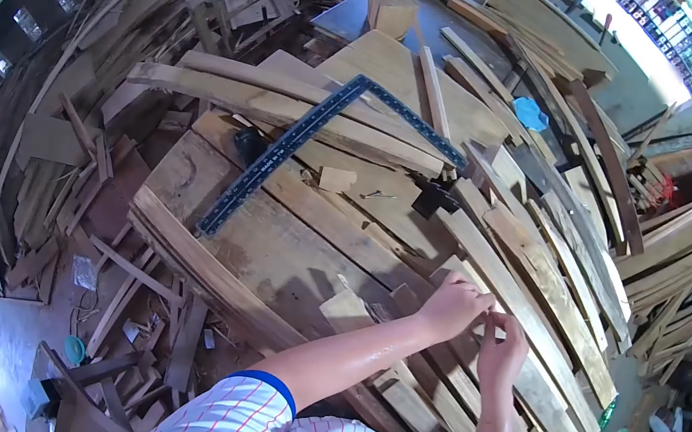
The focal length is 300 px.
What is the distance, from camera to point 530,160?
0.71 meters

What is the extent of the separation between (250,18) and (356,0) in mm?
1139

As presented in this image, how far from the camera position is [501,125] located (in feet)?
2.18

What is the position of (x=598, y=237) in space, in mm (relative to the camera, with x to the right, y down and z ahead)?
(624, 34, 550)

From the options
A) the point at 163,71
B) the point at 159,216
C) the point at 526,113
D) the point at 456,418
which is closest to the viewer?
the point at 456,418

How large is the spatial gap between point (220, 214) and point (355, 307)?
0.28 m

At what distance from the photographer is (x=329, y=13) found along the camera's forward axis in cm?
77.2

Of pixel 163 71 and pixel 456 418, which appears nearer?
pixel 456 418

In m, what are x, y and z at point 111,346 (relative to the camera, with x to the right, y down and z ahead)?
(-1.300, 0.661, 1.147)

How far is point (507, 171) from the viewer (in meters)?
0.61

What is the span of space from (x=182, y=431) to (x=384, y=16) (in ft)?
2.89

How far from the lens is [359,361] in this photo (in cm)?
35.6

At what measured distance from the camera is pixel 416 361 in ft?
1.48

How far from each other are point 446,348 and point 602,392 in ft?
1.65

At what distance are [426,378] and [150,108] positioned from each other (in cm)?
184.3

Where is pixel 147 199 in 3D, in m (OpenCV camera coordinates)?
(-0.393, -0.043, 0.500)

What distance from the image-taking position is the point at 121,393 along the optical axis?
91.1 centimetres

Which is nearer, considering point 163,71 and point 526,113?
point 163,71

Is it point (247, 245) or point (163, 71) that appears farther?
point (163, 71)

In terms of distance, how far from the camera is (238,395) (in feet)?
0.80

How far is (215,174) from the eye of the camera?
1.780ft

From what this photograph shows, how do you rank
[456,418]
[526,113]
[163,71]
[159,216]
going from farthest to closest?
[526,113]
[163,71]
[159,216]
[456,418]

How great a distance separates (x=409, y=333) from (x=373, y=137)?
1.168ft
